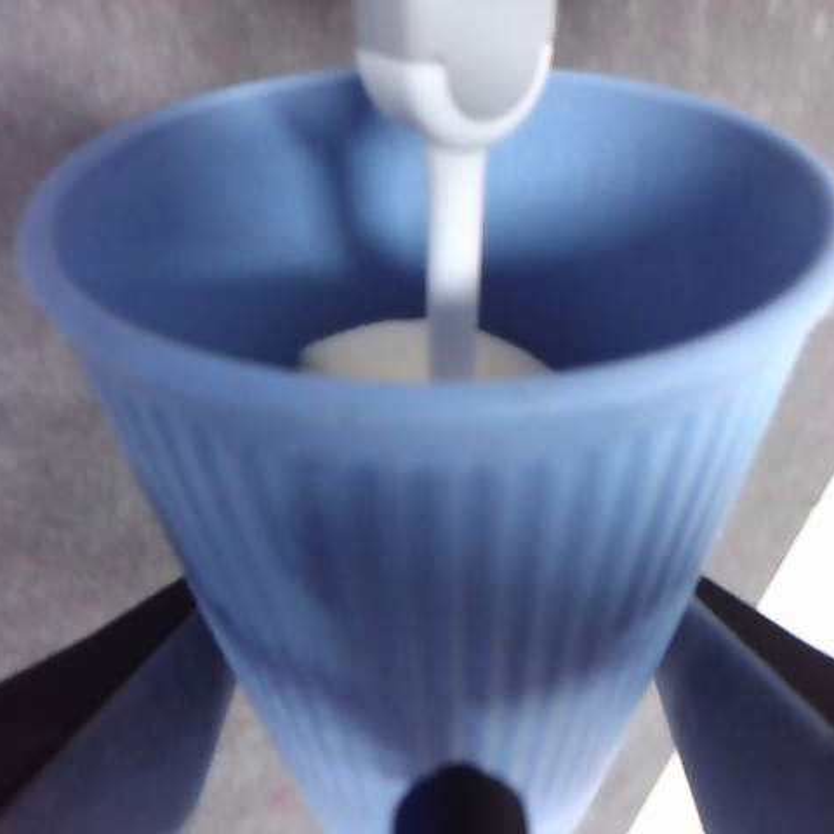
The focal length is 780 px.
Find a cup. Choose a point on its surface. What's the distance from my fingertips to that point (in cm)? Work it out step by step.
Where the fingertips would meet: at (447, 565), depth ≈ 13.4 cm
Cup: at (440, 574), depth ≈ 6.3 cm
Forward = object depth − fingertip depth = 6.3 − 13.4 = -7.1 cm
Right of the fingertips ≈ 0.0 cm
Down from the fingertips ≈ -1.3 cm
Distance = √(forward² + right² + down²) = √((-7.1)² + 0.0² + (-1.3)²) = 7.2 cm
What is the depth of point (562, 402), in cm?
5.2
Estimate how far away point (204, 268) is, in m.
0.099
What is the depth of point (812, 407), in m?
0.547
